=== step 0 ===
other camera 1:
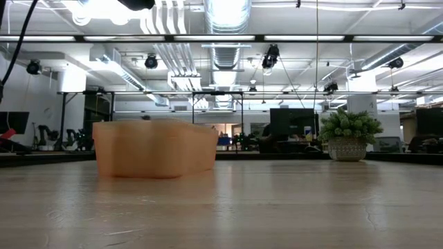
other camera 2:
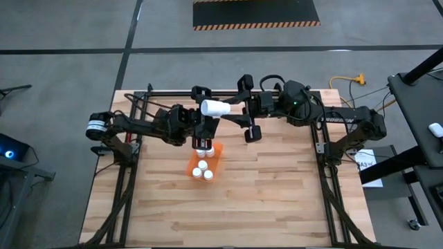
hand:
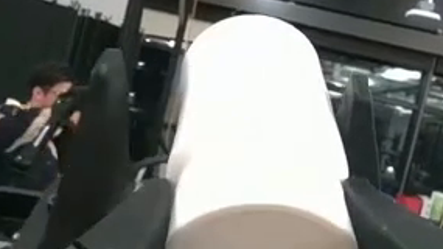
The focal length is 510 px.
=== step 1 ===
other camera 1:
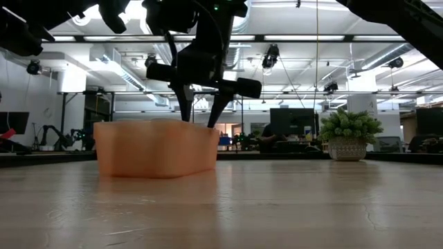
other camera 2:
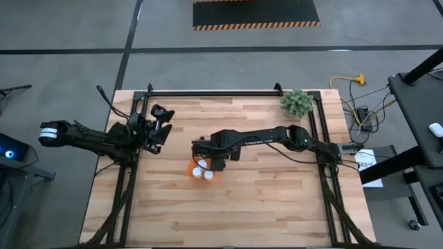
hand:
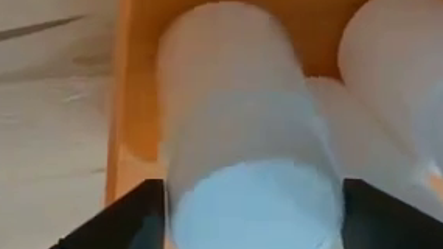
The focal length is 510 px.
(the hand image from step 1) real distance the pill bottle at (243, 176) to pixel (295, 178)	1.0 cm
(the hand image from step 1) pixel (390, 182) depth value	12.5 cm
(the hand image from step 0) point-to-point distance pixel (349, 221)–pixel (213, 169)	2.5 cm
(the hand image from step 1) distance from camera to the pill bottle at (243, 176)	9.3 cm
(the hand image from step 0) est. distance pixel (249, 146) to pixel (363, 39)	478.3 cm
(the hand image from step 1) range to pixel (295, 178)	9.5 cm
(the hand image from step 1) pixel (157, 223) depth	9.0 cm
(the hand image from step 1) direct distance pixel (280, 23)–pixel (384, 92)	3.6 cm
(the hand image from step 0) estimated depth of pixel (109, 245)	7.4 cm
